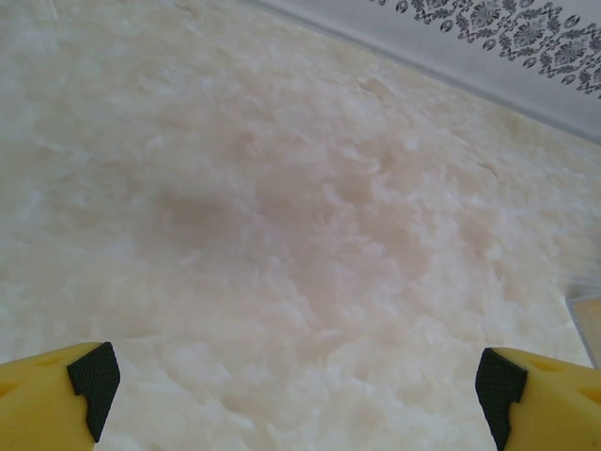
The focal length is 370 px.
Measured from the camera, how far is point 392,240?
332mm

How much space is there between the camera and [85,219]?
0.861ft

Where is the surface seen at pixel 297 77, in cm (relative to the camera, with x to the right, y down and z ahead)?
(0.3, -15.8, 38.5)

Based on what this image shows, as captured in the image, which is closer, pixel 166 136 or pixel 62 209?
pixel 62 209

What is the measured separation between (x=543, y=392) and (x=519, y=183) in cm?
41.1

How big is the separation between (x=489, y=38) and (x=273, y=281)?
1.293ft

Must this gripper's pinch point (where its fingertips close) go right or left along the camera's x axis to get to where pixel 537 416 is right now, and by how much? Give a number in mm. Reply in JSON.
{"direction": "right", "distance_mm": 47}

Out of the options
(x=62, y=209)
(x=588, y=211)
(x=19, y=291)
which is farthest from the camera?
(x=588, y=211)

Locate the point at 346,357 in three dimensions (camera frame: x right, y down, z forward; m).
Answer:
(0.039, 0.096, 0.275)

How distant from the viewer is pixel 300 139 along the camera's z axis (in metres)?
0.35

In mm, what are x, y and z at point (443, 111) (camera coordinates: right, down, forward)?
(176, -138, 432)

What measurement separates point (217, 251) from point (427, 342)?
18.4 centimetres

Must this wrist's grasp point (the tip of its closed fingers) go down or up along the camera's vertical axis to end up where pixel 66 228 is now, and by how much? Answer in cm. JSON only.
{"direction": "up", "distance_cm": 3.4}

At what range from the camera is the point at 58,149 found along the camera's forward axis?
0.28 m

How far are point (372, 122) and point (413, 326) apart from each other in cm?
21.1

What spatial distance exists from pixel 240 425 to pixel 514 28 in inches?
19.47

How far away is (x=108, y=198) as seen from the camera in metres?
0.27

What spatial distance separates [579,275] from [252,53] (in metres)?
0.41

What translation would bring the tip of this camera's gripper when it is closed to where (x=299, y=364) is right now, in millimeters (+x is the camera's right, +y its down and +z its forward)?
(3, 62, 169)

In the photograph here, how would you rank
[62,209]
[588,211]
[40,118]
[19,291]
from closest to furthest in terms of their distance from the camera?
[19,291], [62,209], [40,118], [588,211]

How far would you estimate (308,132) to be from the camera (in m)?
0.36

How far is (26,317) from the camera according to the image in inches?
8.93

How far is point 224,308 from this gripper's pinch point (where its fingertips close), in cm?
17.9

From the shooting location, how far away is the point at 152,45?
0.35 m

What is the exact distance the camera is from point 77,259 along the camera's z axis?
249 millimetres

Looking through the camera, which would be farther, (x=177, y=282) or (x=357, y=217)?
(x=357, y=217)
